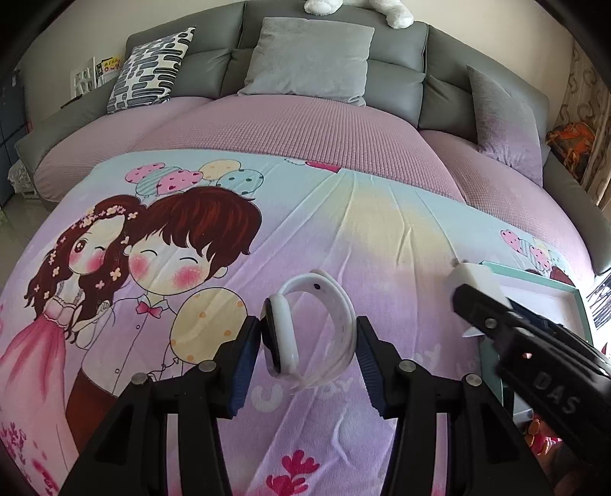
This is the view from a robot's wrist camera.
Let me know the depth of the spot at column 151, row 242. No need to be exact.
8 inches
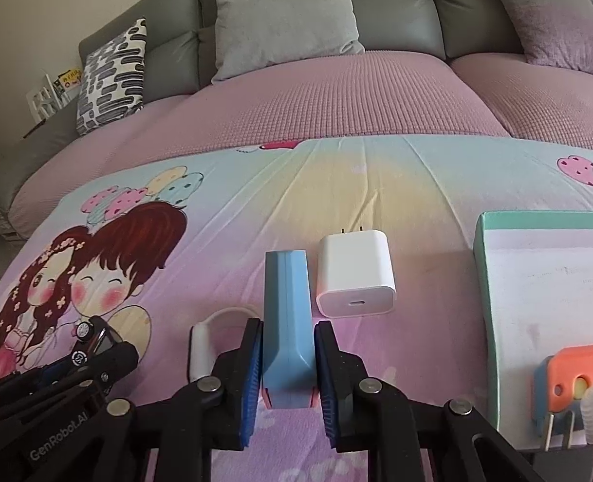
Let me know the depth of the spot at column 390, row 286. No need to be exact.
6 inches
